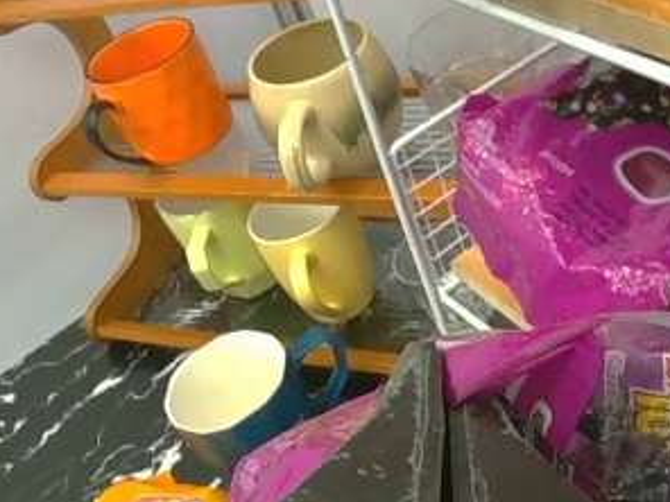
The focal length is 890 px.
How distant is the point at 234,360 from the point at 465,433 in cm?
49.8

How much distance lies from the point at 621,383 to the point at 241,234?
0.601 meters

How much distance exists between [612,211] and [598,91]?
0.057 metres

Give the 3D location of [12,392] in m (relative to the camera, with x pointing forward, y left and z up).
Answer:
(0.839, 0.286, -0.128)

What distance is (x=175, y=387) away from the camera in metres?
0.596

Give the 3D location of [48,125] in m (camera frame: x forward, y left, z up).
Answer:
(0.869, 0.263, 0.117)

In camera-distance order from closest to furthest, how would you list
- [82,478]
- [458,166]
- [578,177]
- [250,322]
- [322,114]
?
[578,177]
[458,166]
[322,114]
[82,478]
[250,322]

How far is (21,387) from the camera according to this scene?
840 mm

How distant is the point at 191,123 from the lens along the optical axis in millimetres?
697

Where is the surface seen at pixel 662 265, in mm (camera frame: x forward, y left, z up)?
(259, -99, -4)

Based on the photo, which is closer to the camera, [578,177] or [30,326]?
[578,177]

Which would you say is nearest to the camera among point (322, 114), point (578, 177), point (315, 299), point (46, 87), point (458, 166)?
point (578, 177)

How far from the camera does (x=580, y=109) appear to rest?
12.47 inches

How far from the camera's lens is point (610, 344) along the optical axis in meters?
0.138

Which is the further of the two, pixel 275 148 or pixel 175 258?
pixel 175 258

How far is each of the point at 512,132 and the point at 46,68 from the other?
2.069 ft

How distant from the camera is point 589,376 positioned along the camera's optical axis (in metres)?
0.136

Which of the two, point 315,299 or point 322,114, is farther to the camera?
point 315,299

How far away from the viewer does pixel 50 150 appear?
766 millimetres

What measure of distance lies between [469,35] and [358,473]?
47.8cm

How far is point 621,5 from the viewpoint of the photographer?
17.6 centimetres

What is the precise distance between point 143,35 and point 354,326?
0.932 feet

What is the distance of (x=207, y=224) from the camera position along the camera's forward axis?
2.345 feet
